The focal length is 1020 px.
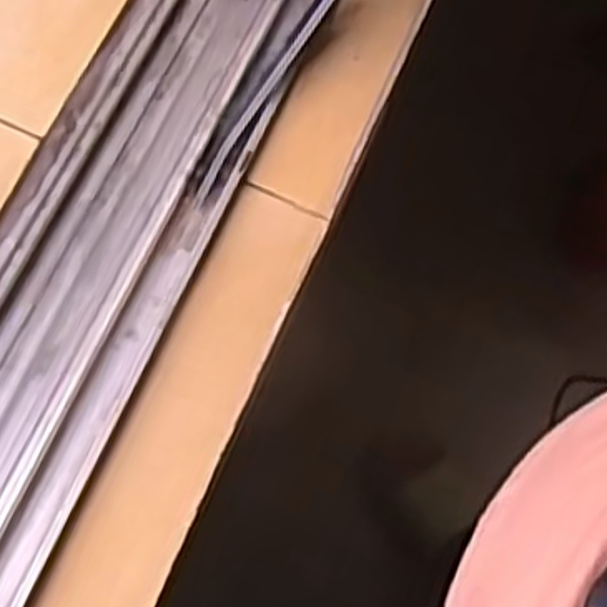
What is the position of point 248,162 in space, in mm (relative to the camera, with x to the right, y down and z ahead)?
(-23, -61, 438)

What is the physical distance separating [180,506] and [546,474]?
134 mm

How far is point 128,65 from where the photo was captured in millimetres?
459

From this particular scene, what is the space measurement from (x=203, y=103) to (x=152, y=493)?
6.74 inches

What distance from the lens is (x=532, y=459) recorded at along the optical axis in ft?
1.30

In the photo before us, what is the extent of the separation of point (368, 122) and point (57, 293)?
15.6cm

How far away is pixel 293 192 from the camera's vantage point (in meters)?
0.44

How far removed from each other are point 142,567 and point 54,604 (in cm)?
3.5

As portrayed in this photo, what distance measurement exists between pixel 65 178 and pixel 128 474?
128mm

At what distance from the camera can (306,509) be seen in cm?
119.1

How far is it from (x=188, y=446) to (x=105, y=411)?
0.04 meters

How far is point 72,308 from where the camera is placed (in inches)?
16.84

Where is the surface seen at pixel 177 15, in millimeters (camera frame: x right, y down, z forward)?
(-59, -136, 469)

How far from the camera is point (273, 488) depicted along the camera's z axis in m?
1.20

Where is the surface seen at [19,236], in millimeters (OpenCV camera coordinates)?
(-122, -28, 429)

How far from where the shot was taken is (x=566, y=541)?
1.155 ft

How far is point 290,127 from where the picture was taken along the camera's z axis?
1.470 feet

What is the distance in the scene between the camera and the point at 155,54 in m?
0.47
